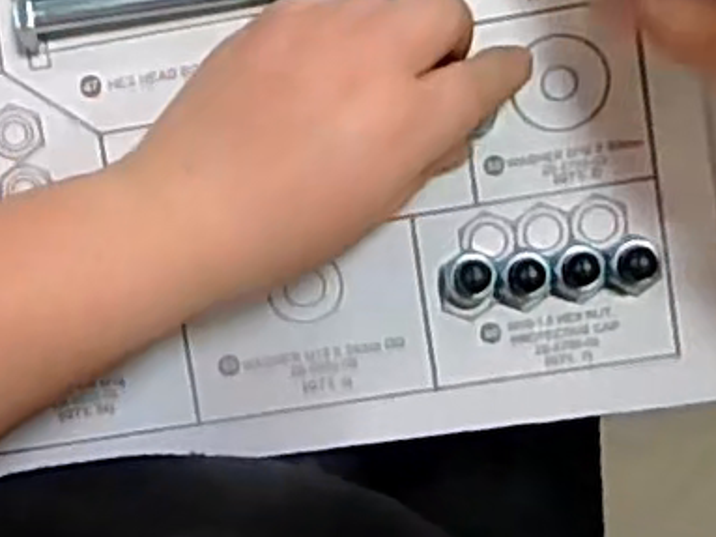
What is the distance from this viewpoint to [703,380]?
373 mm

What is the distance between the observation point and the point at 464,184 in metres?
0.369

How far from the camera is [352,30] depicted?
310 mm

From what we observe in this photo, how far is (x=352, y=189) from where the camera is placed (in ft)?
0.999

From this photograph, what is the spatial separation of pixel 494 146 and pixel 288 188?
0.094m

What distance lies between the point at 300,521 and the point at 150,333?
6.5 centimetres

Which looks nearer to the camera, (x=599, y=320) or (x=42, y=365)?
(x=42, y=365)

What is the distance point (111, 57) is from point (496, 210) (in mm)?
136

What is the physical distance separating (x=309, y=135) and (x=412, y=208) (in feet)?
0.239

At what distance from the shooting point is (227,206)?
0.296m

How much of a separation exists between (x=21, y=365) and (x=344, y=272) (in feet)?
0.396

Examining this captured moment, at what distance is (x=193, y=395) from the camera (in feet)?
1.195

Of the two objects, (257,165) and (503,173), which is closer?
(257,165)

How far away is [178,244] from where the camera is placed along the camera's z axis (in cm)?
29.3

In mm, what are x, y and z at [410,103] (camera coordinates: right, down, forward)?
(13, -44, 307)

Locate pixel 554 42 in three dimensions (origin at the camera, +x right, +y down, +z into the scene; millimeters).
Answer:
(61, -71, 369)

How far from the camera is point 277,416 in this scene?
1.198ft

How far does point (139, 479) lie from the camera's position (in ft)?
1.010

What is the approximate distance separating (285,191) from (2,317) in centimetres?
8.3

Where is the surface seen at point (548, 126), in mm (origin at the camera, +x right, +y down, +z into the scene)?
(60, -45, 370)

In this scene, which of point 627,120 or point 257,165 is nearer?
point 257,165
